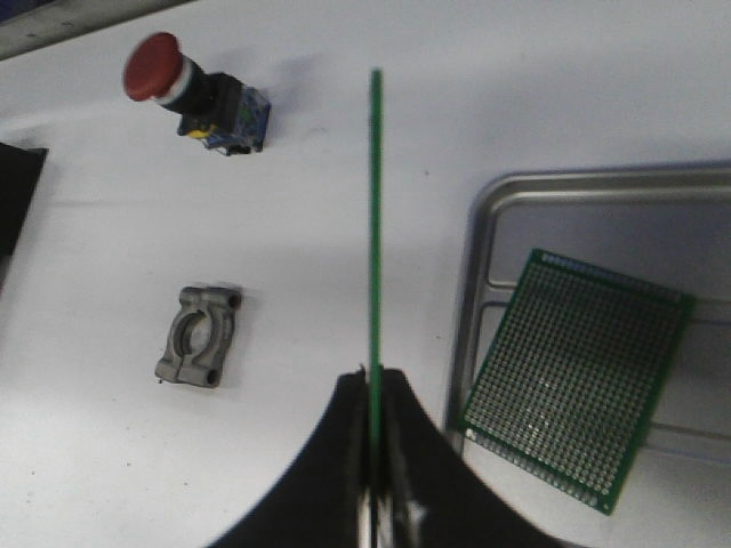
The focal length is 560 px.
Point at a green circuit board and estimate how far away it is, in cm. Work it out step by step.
Position in the image: (564, 394)
Edges: (533, 473), (616, 273)
Size in the image = √((616 − 533)² + (473 − 273)²) = 217 px
Actual size ≈ 7.9 cm
Distance from the camera = focal length × actual size / size in the image = 560 × 7.9 / 217 = 20.4 cm
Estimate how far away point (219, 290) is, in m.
0.302
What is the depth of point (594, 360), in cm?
20.3
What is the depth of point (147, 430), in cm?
31.5
